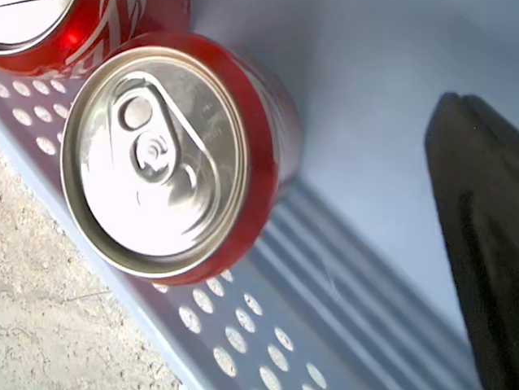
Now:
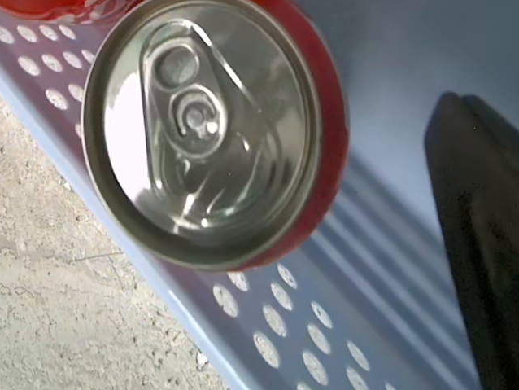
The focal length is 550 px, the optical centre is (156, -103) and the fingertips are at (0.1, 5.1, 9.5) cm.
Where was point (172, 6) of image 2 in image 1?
[133, 63]
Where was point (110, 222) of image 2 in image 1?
[87, 249]
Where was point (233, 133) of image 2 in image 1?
[181, 165]
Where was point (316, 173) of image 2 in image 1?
[247, 200]
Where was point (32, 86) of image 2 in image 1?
[25, 135]
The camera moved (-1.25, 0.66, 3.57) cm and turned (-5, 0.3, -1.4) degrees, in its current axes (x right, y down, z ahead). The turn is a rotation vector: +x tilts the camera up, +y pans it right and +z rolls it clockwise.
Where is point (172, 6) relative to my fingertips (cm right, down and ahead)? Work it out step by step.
Same point in image 1: (133, 63)
Lens distortion: small
Without the rotation = (133, 63) rotated by (5, -0.3, 1.4) degrees = (127, 11)
Disparity in x = 127 − 172 = -45 px
Pixels from centre = 127 − 156 = -29 px
Depth = (focal length × move right − pixels from centre × move ahead) ÷ disparity = (550 × (-1.25) − (-29) × 3.57) ÷ (-45) = (-687.5 − (-103.53)) ÷ (-45) = -583.97 ÷ (-45) = 13.0 cm
Right of the camera ≈ 0.4 cm
Down from the camera ≈ 2.4 cm
Offset = (right, down, depth) − fingertips = (0.4, 2.4, 13.0) − (0.1, 5.1, 9.5) = (0.3, -2.7, 3.5) cm
Between the fingers? no
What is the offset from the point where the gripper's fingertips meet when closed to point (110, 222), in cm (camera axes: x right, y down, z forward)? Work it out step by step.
Same point in image 1: (87, 249)
Lens distortion: small, but non-square pixels can throw off triangulation
Depth ≈ 15.5 cm
Right of the camera ≈ -1.3 cm
Down from the camera ≈ 8.6 cm
Offset = (right, down, depth) − fingertips = (-1.3, 8.6, 15.5) − (0.1, 5.1, 9.5) = (-1.4, 3.5, 6.0) cm
Between the fingers? no
